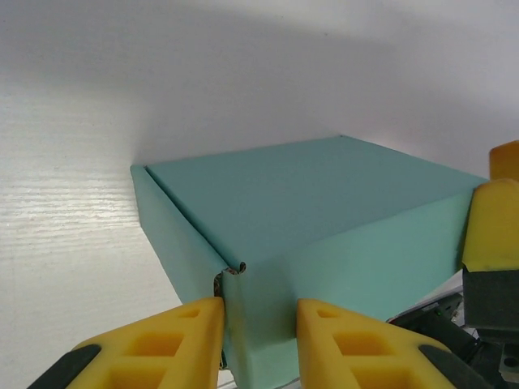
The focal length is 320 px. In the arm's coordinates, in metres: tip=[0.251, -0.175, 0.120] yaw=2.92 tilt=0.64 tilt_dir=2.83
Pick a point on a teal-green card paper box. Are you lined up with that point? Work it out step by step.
Teal-green card paper box: at (350, 223)
Where the gripper would land if lowered straight down: (263, 312)
Offset right in the picture: about 0.038 m
Offset up in the picture: about 0.015 m
Picture right, in the arm's axes = (cos(yaw), sin(yaw)) = (cos(2.92), sin(2.92)) = (-0.976, 0.220)
Picture up, in the arm's axes = (-sin(yaw), cos(yaw)) = (-0.220, -0.976)
Move = offset right * picture right + offset up * picture up = 0.038 * (-0.976, 0.220) + 0.015 * (-0.220, -0.976) = (-0.040, -0.006) m
Goal = tip + move = (0.251, -0.175) + (-0.040, -0.006) = (0.211, -0.181) m
Distance to move = sqrt((-0.040)^2 + (-0.006)^2) = 0.040 m
Lined up (within 0.02 m)? 0.040 >= 0.02, so no
